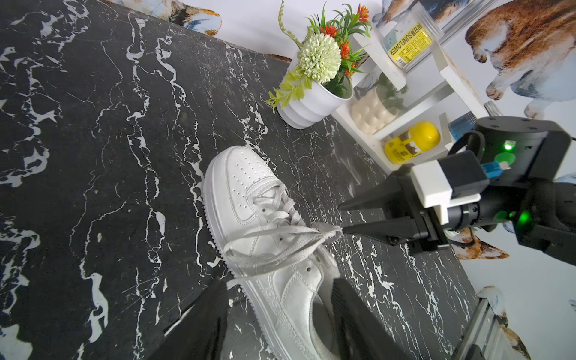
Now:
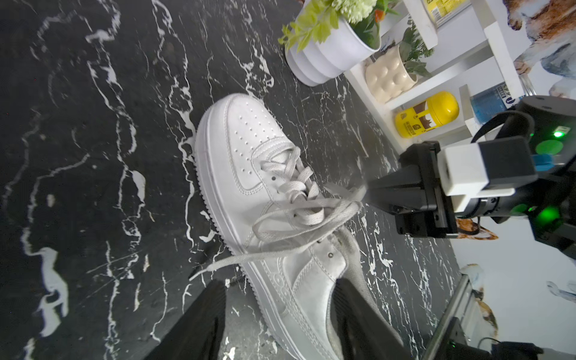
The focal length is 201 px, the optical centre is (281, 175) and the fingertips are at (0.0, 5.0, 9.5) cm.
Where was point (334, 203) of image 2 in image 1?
[312, 226]
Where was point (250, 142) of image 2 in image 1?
[245, 183]
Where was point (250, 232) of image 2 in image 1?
[247, 256]
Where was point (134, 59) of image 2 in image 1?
[159, 128]
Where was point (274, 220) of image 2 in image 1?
[265, 245]
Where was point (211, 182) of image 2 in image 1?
[215, 217]
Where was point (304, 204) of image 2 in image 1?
[287, 229]
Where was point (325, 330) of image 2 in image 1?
[309, 336]
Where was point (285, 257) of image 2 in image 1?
[274, 274]
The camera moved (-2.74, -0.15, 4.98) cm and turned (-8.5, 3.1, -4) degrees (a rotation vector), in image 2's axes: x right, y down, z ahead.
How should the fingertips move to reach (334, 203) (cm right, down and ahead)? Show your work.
In image 1: (312, 226)
Lens distortion: small
Without the rotation = (312, 226) rotated by (8.5, -3.1, 4) degrees = (298, 197)
Disparity in x = 298 - 334 = -36 px
Pixels from centre = 298 - 281 = 17 px
Depth = (focal length * move right - pixels from centre * move ahead) / disparity = (201 * (-2.74) - 17 * 4.98) / (-36) = (-550.74 - 84.66) / (-36) = -635.4 / (-36) = 17.6 cm
Right of the camera ~ 4.7 cm
Down from the camera ~ 2.3 cm
Offset = (right, down, depth) - fingertips = (4.7, 2.3, 17.6) - (0.0, 5.0, 9.5) = (4.7, -2.7, 8.1) cm
Would the fingertips close on that exact spot? no
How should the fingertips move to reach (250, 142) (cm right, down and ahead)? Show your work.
In image 1: (245, 183)
Lens distortion: small
Without the rotation = (245, 183) rotated by (8.5, -3.1, 4) degrees = (234, 150)
Disparity in x = 234 - 250 = -16 px
Pixels from centre = 234 - 281 = -47 px
Depth = (focal length * move right - pixels from centre * move ahead) / disparity = (201 * (-2.74) - (-47) * 4.98) / (-16) = (-550.74 - (-234.06)) / (-16) = -316.68 / (-16) = 19.8 cm
Right of the camera ~ -3.0 cm
Down from the camera ~ -3.1 cm
Offset = (right, down, depth) - fingertips = (-3.0, -3.1, 19.8) - (0.0, 5.0, 9.5) = (-3.0, -8.1, 10.3) cm
Would the fingertips close on that exact spot? no
